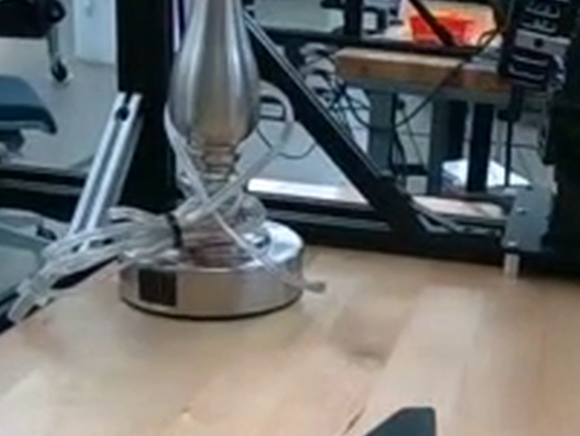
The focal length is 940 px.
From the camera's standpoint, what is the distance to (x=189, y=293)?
64.1cm

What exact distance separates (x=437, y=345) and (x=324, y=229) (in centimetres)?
21.7

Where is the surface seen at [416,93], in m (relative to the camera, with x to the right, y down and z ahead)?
(0.276, -0.267, 2.041)

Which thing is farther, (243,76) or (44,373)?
(243,76)

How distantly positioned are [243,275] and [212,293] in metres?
0.02

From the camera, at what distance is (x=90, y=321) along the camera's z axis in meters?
0.64

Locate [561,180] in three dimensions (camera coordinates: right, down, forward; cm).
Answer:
(21.5, -3.1, 72.9)

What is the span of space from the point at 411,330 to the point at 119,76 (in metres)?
0.33

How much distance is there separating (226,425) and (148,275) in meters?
0.17

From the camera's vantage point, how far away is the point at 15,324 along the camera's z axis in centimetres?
63.4

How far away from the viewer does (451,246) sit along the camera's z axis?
77.2cm

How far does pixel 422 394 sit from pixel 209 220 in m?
0.19

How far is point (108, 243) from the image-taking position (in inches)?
25.33

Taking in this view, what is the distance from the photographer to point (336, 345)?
605 mm

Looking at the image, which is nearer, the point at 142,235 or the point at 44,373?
the point at 44,373

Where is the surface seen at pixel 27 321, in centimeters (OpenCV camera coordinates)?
(-16.1, 6.7, 64.0)

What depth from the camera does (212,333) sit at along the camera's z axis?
2.052ft

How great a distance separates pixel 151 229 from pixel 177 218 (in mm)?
18

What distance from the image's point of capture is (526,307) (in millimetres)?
678

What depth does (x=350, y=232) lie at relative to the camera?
796 millimetres
